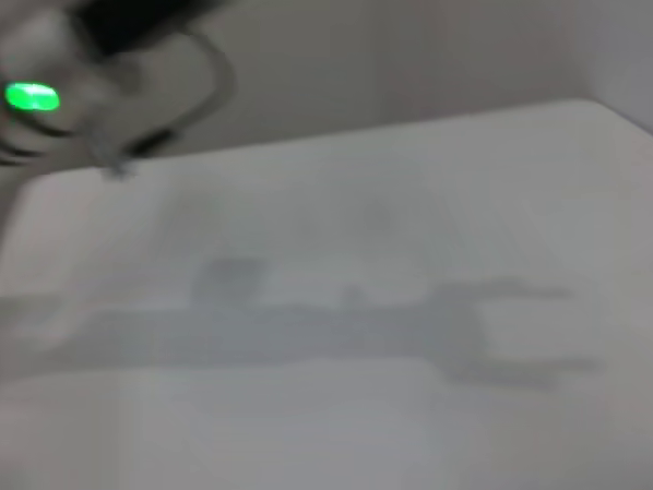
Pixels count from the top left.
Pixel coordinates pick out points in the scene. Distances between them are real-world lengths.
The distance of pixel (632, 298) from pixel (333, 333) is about 186 millimetres.
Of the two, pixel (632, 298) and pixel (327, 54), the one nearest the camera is pixel (632, 298).
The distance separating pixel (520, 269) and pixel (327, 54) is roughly 483 millimetres.
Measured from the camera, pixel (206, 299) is 449 millimetres away.
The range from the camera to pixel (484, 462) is 317 millimetres.
